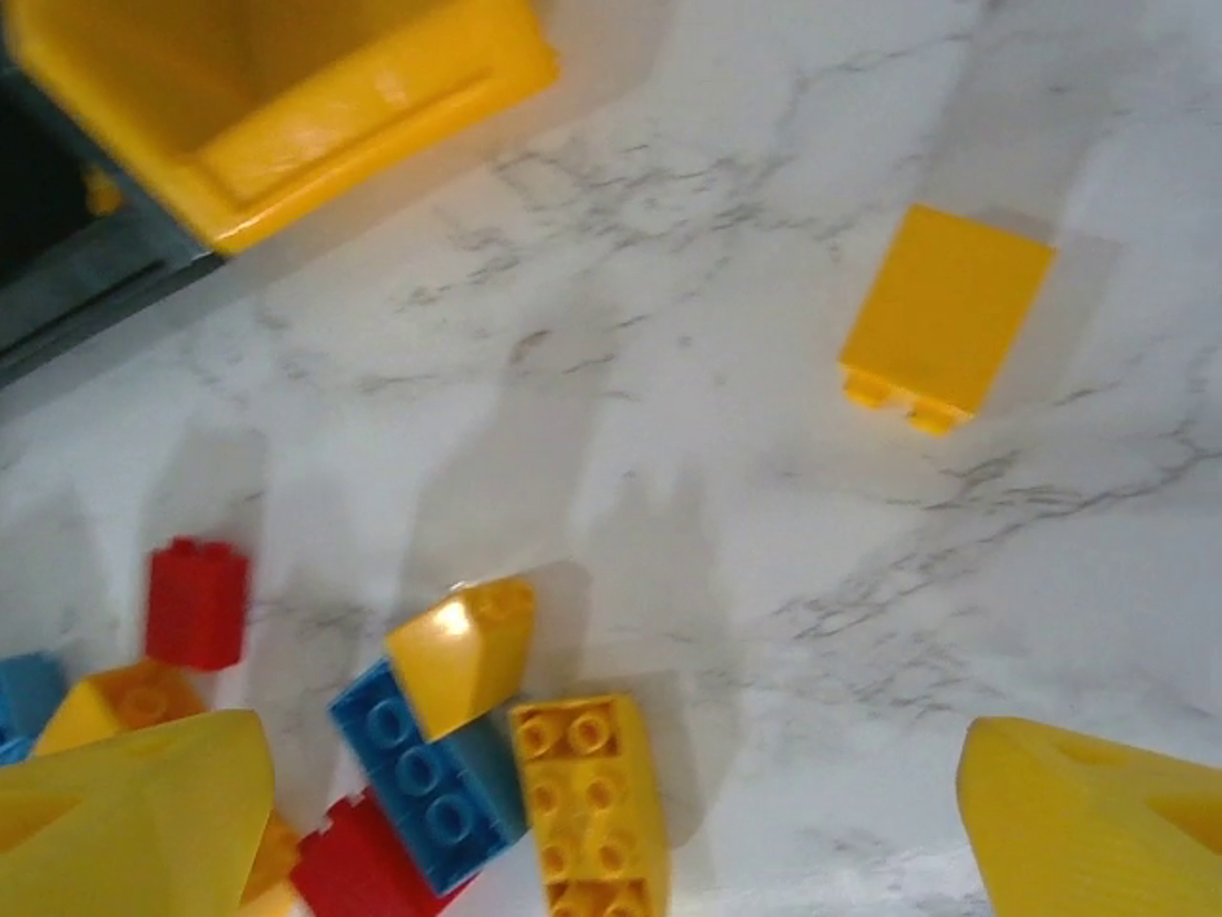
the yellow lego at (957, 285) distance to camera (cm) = 15.9
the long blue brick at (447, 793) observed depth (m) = 0.212
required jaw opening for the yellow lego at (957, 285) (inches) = 1.2
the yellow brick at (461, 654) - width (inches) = 1.6
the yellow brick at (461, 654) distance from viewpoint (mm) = 199
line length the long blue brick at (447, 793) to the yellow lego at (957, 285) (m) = 0.185
